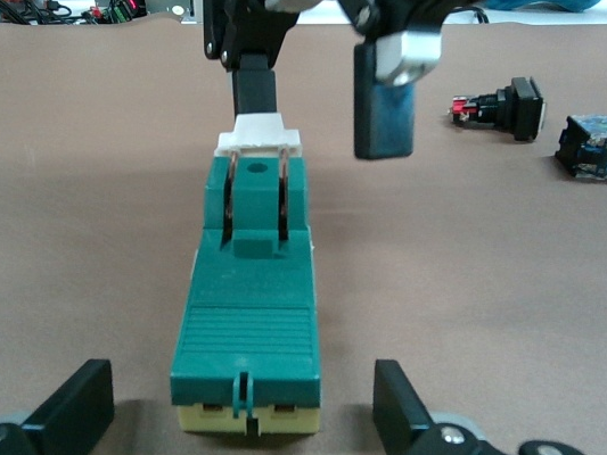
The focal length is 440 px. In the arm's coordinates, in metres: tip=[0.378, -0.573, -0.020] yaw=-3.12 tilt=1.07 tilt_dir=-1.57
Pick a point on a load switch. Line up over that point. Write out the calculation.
Load switch: at (251, 305)
Where the gripper would land: (243, 385)
Offset right in the picture ≈ 0.003 m
Offset up in the picture ≈ 0.001 m
Picture right, in the arm's axes = (cos(yaw), sin(yaw)) = (cos(-3.12), sin(-3.12)) = (-1.000, -0.022)
Picture up, in the arm's axes = (-sin(yaw), cos(yaw)) = (0.022, -1.000)
Move = offset right × picture right + offset up × picture up = 0.003 × (-1.000, -0.022) + 0.001 × (0.022, -1.000) = (-0.003, -0.001) m
Goal = tip + move = (0.378, -0.573) + (-0.003, -0.001) = (0.375, -0.574) m
Length of the move = √((-0.003)² + (-0.001)²) = 0.003 m
Lined up already (within 0.02 m)? 0.003 < 0.02, so yes
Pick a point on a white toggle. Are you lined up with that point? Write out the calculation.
White toggle: at (259, 137)
Where the gripper would land: (243, 385)
Offset right in the picture ≈ 0.005 m
Offset up in the picture ≈ 0.088 m
Picture right, in the arm's axes = (cos(yaw), sin(yaw)) = (cos(-3.12), sin(-3.12)) = (-1.000, -0.022)
Picture up, in the arm's axes = (-sin(yaw), cos(yaw)) = (0.022, -1.000)
Move = offset right × picture right + offset up × picture up = 0.005 × (-1.000, -0.022) + 0.088 × (0.022, -1.000) = (-0.003, -0.088) m
Goal = tip + move = (0.378, -0.573) + (-0.003, -0.088) = (0.375, -0.661) m
Length of the move = √((-0.003)² + (-0.088)²) = 0.088 m
Lined up (within 0.02 m)? 0.088 ≥ 0.02, so no
